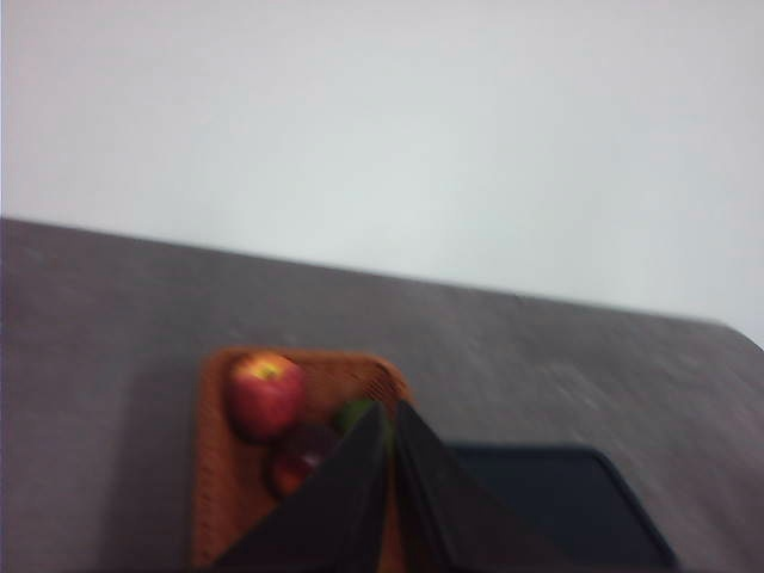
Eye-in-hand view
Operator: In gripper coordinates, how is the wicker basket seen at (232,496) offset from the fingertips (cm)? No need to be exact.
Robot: left 13 centimeters, down 24 centimeters, forward 24 centimeters
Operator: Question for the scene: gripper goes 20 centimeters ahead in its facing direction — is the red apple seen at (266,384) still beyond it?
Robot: yes
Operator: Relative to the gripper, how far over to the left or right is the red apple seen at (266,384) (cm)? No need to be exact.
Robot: left 11 centimeters
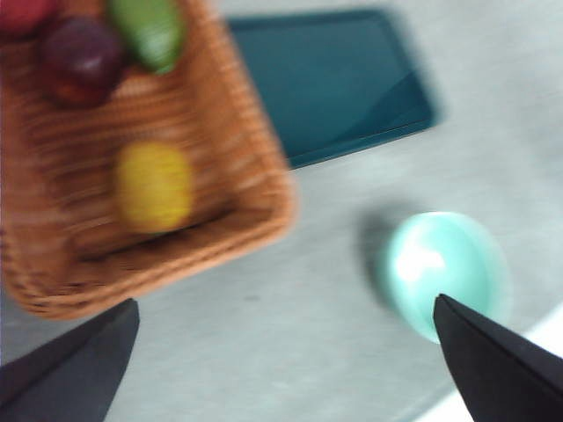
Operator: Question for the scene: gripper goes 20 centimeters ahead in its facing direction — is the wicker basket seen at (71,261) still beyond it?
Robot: no
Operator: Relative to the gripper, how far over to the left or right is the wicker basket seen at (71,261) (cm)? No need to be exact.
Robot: left 15 centimeters
